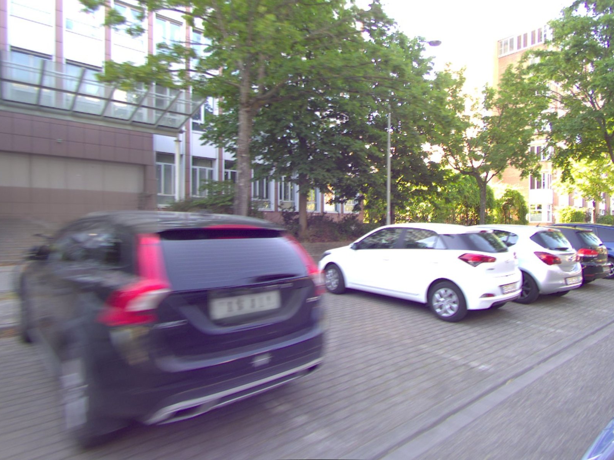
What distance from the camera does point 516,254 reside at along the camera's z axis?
6090 millimetres

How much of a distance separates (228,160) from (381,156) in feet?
32.2

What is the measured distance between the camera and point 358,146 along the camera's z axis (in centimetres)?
1362

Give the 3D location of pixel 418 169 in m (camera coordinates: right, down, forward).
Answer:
(5.86, -3.05, 19.70)

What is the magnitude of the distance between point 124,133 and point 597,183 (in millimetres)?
30512

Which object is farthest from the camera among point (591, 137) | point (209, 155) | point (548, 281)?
point (209, 155)

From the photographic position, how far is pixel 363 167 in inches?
572

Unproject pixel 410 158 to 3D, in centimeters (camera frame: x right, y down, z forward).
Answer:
(508, -338, 1852)

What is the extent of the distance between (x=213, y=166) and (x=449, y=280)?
18228 mm

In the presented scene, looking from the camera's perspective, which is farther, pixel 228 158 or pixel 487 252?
pixel 228 158

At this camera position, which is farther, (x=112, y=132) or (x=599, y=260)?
(x=112, y=132)

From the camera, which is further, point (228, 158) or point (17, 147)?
point (228, 158)

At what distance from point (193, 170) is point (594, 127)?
18.6 metres

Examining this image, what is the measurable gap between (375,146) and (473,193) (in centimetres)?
1843

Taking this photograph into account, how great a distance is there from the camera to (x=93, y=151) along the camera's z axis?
18.0 m

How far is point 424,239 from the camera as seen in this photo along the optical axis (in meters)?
6.37

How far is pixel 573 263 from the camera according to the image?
23.5 feet

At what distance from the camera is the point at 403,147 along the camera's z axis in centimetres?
1839

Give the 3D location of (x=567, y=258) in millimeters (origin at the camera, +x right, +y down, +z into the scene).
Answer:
(4949, 518, 7040)

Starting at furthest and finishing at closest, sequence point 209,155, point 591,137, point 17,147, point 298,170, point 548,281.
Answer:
1. point 209,155
2. point 17,147
3. point 591,137
4. point 298,170
5. point 548,281

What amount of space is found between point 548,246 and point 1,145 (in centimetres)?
1959

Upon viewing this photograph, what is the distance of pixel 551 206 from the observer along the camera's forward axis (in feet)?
143

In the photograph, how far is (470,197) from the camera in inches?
1207
